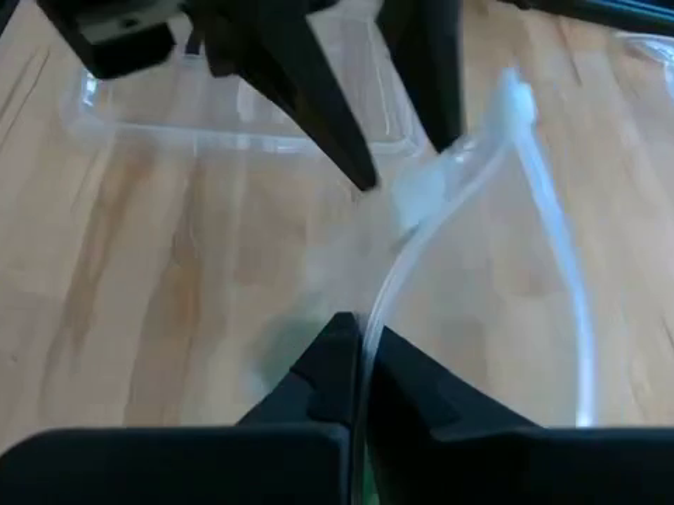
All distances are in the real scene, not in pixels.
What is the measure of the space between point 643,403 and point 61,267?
0.368 m

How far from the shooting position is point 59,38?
1.064 feet

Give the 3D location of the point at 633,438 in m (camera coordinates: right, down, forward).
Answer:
(0.023, 0.015, 0.037)

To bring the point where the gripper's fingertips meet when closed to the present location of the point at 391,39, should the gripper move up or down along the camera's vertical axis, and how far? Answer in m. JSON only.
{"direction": "up", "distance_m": 0.093}

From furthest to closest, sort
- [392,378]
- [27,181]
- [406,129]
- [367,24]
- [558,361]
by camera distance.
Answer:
[367,24]
[406,129]
[558,361]
[27,181]
[392,378]

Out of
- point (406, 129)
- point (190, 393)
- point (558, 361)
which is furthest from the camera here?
point (406, 129)

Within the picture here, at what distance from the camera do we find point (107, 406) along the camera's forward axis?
224 mm

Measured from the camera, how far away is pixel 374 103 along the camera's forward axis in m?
0.366

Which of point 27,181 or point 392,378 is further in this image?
point 27,181

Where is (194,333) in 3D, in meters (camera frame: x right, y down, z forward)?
(-0.080, 0.045, 0.251)

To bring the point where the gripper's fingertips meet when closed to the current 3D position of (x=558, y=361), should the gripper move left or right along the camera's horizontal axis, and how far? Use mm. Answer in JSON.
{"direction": "right", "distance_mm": 137}

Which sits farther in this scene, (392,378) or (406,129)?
(406,129)

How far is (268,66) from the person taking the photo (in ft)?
0.465

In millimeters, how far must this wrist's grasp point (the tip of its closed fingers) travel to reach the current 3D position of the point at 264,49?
88

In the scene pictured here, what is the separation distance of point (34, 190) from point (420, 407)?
0.945ft

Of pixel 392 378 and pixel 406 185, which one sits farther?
pixel 406 185

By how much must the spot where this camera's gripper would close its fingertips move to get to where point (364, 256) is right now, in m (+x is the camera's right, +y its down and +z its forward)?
(0.012, -0.017, 0.191)

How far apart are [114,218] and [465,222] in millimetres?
236

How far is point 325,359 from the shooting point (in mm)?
80

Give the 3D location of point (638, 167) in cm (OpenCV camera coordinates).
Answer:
(26.1, -7.4, 40.7)

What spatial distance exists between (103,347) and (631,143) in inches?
17.89

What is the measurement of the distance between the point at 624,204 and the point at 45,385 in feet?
1.401

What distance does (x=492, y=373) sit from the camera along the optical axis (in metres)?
0.284

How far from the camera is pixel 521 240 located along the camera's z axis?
338 mm

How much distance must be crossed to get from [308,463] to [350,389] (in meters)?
0.034

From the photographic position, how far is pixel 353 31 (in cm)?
40.2

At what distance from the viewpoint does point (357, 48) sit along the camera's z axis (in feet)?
1.286
